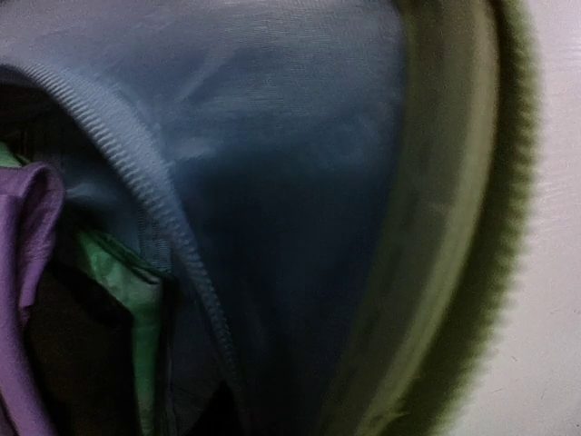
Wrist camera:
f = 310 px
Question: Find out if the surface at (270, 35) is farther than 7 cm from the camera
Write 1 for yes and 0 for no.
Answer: 1

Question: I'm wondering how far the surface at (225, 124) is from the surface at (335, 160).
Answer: ~5.6 cm

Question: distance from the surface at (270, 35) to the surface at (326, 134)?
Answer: ~6.2 cm

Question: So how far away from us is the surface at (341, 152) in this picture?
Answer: ~14.1 cm

